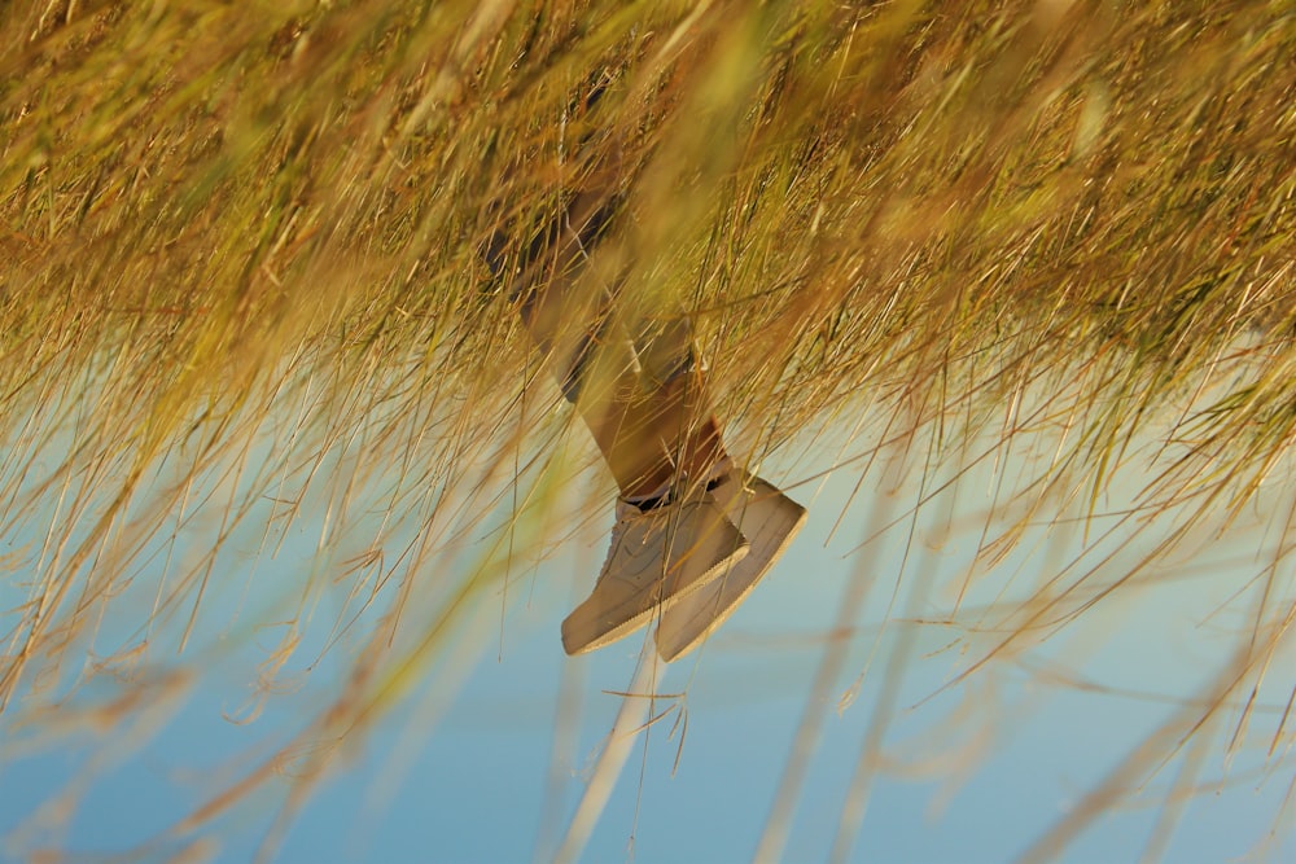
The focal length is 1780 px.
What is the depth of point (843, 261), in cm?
170.9
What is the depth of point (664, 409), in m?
2.004
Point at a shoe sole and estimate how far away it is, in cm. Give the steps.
Pixel: (648, 606)
Endpoints: (563, 647), (749, 547)
Apparent span = sqrt((749 - 563)**2 + (647 - 547)**2) = 211 px
Real span ~ 27.7 cm
Distance = focal length * real span / apparent span = 1780 * 27.7 / 211 = 233.7 cm
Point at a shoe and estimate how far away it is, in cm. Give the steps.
Pixel: (653, 568)
Endpoints: (563, 644), (722, 511)
Apparent span = sqrt((722 - 563)**2 + (644 - 511)**2) = 207 px
Real span ~ 26.3 cm
Distance = focal length * real span / apparent span = 1780 * 26.3 / 207 = 226.2 cm
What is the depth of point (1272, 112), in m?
1.743
